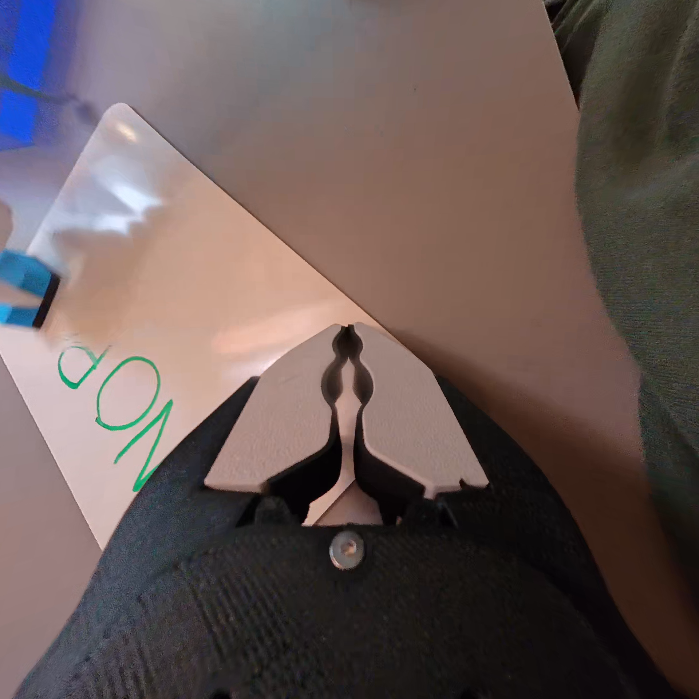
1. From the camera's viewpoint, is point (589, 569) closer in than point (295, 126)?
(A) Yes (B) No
(A)
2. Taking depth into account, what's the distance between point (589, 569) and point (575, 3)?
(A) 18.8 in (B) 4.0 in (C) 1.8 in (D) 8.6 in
(D)
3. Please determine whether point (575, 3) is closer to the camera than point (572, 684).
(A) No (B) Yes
(A)
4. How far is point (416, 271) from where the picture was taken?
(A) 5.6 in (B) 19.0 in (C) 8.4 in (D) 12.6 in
(A)
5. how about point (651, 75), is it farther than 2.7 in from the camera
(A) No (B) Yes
(B)
